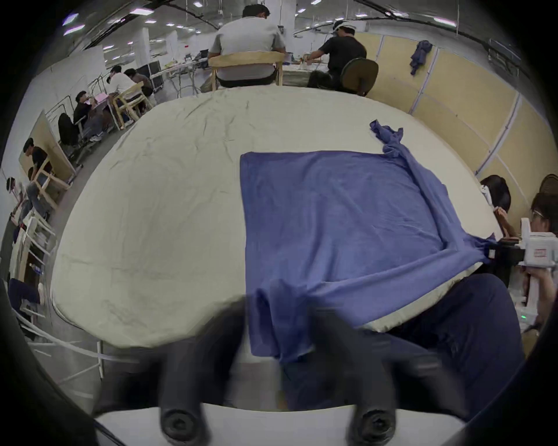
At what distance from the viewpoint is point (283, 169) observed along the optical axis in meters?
0.325

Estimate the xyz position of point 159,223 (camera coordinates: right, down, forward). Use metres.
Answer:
(-0.217, 0.000, 0.248)

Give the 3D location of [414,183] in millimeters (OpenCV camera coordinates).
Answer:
(362, -109, 335)

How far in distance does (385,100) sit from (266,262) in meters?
2.503

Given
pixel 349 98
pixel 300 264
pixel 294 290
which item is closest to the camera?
pixel 294 290

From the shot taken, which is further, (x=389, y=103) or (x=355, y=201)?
(x=389, y=103)

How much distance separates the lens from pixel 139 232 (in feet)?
0.774

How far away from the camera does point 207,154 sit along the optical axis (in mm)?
350

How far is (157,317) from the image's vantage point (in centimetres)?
17.0

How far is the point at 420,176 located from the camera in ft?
1.092

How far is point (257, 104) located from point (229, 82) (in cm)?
65.8

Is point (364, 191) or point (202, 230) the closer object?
point (202, 230)

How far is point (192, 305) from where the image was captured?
187 mm

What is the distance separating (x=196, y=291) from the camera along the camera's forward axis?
0.651 feet

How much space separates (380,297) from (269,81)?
1387mm

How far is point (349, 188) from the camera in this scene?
30.5 cm

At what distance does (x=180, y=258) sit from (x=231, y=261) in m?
0.082

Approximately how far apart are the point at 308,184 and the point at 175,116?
0.643 meters

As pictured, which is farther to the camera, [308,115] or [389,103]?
[389,103]

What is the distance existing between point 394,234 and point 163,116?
3.081 ft

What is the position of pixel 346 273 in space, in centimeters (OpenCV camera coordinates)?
(9.6, 7.2, 21.6)

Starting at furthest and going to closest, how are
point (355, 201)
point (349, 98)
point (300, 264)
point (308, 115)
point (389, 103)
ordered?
point (389, 103), point (349, 98), point (308, 115), point (355, 201), point (300, 264)

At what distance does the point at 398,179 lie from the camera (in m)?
0.337
